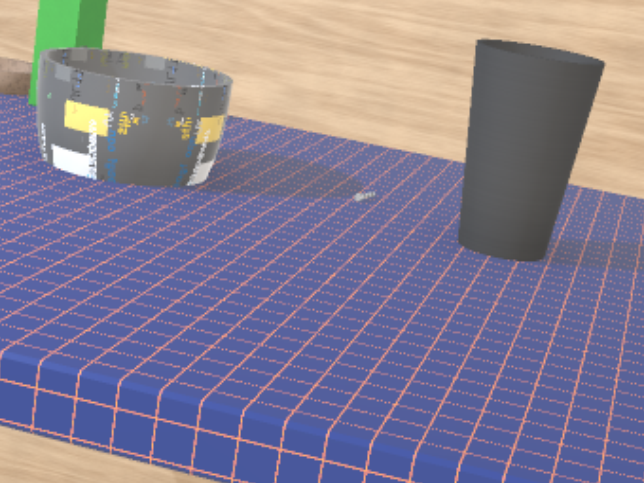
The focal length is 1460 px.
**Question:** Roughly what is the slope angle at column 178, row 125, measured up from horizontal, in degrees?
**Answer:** 86

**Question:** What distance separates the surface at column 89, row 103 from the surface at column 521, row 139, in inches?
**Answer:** 9.5

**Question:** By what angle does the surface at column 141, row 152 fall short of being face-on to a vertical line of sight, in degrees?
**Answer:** 80

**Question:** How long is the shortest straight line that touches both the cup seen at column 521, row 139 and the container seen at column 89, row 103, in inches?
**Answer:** 5.7

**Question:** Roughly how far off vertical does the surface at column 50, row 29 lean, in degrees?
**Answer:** 0

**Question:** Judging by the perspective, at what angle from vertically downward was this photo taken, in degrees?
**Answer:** 76

